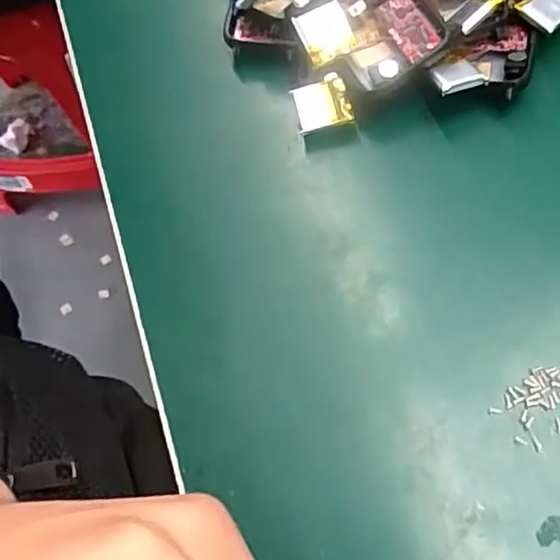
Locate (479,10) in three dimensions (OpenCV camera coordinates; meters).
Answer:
(0.075, -0.102, 0.224)

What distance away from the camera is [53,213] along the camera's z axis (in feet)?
3.586

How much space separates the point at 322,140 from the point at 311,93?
0.062 ft

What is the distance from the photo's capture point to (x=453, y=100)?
23.6cm

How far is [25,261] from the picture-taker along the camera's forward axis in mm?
1126

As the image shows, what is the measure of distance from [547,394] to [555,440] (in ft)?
0.046

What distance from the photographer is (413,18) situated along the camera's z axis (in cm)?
23.4

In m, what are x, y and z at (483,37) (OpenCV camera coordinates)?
(0.082, -0.098, 0.241)

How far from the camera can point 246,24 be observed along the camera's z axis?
272 millimetres

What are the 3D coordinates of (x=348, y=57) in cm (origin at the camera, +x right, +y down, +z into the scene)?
(2.7, -8.8, 24.2)

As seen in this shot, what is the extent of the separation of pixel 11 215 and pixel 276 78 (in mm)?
956

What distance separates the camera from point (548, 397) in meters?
0.199

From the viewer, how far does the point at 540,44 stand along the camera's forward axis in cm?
23.6

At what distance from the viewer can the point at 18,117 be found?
3.826 feet

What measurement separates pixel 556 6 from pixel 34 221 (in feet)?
3.340

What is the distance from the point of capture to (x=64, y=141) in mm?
1113
